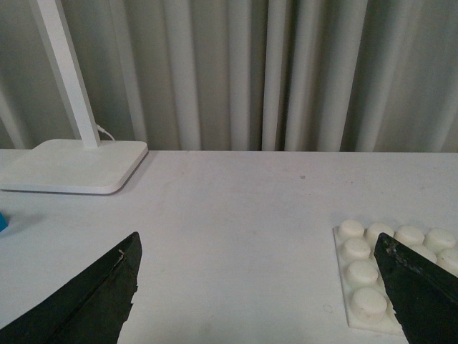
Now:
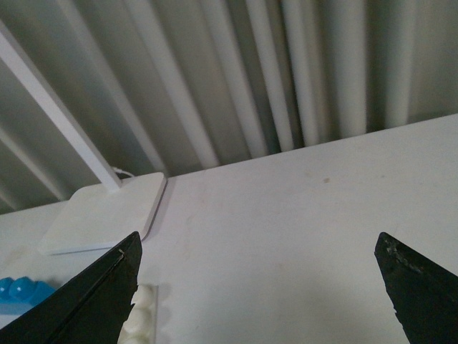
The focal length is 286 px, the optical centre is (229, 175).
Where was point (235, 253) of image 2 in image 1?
[211, 217]
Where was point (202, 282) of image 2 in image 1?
[174, 235]
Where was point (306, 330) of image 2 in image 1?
[274, 284]
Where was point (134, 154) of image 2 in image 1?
[120, 119]
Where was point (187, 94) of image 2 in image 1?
[194, 71]
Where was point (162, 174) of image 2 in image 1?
[145, 144]
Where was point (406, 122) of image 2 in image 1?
[375, 149]
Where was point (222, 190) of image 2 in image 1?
[203, 169]
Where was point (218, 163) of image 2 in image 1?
[201, 149]
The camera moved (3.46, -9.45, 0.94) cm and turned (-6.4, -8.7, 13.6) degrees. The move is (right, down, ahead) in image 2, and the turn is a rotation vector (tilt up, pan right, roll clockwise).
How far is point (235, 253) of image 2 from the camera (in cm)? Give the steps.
Match in image 1: (211, 217)
Lens distortion: small
With the camera's turn undone = (211, 217) rotated by (6.4, 8.7, -13.6) degrees = (261, 183)
Shift in y = 183 - 253 = -70 px
Pixels from centre = 183 - 175 = 8 px
Depth = (focal length * move down - pixels from centre * move ahead) / shift = (286 * (-9.45) - 8 * 0.94) / (-70) = (-2702.7 - 7.52) / (-70) = -2710.22 / (-70) = 38.7 cm
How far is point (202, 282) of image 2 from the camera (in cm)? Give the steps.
Match in image 1: (174, 235)
Lens distortion: small
With the camera's turn undone = (174, 235) rotated by (6.4, 8.7, -13.6) degrees = (230, 208)
Shift in y = 208 - 282 = -74 px
Pixels from centre = 208 - 175 = 33 px
Depth = (focal length * move down - pixels from centre * move ahead) / shift = (286 * (-9.45) - 33 * 0.94) / (-74) = (-2702.7 - 31.02) / (-74) = -2733.72 / (-74) = 36.9 cm
